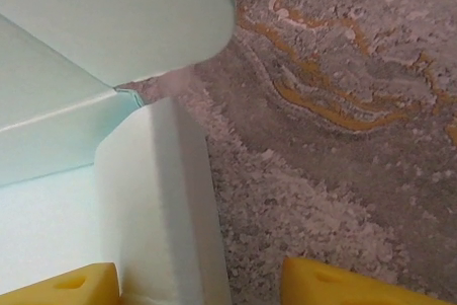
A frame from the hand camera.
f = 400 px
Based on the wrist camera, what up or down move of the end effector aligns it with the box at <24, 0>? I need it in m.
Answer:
0.06 up
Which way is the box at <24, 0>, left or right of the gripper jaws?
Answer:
left
